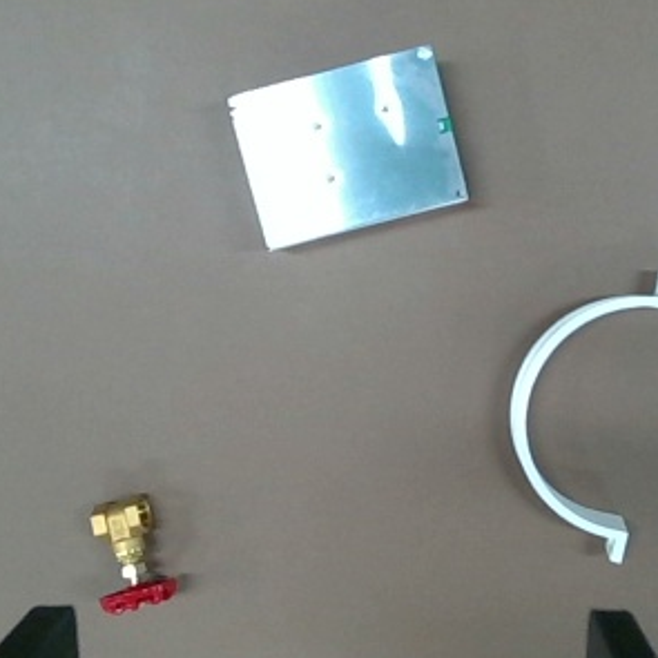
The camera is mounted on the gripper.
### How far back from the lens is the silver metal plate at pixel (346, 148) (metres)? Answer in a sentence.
The camera is separated from the silver metal plate at pixel (346, 148) by 0.542 m.

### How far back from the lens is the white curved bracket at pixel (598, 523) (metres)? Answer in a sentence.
The camera is separated from the white curved bracket at pixel (598, 523) by 0.582 m.

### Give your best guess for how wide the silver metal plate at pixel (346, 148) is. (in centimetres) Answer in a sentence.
The silver metal plate at pixel (346, 148) has a width of 13.0 cm.

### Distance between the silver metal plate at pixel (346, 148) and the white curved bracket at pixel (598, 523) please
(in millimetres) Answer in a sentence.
The Euclidean distance from the silver metal plate at pixel (346, 148) to the white curved bracket at pixel (598, 523) measures 299 mm.

